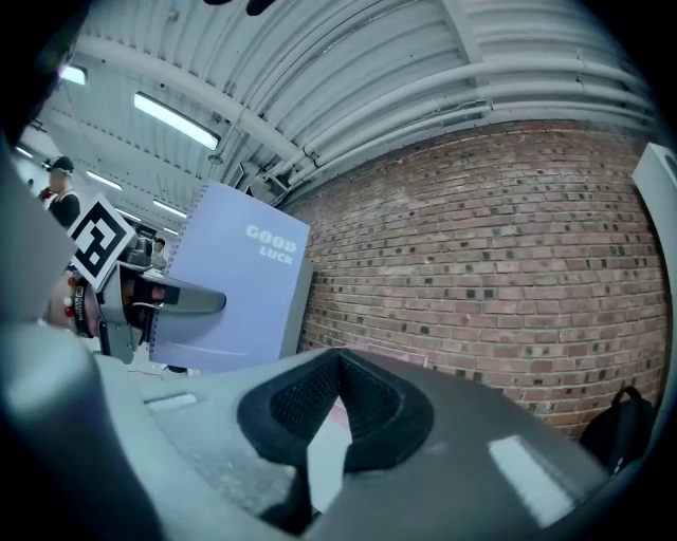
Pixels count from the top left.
distance camera to the surface at (300, 171) (metres)	1.53
the surface at (323, 261) to the surface at (330, 275) dist (metres)	0.16
the surface at (321, 339) depth value (metres)	1.05
distance camera to the surface at (323, 261) (metres)	1.28
estimated 3D distance, the surface at (305, 145) to the surface at (300, 171) (metres)	0.31
depth to the surface at (305, 145) (metres)	1.26
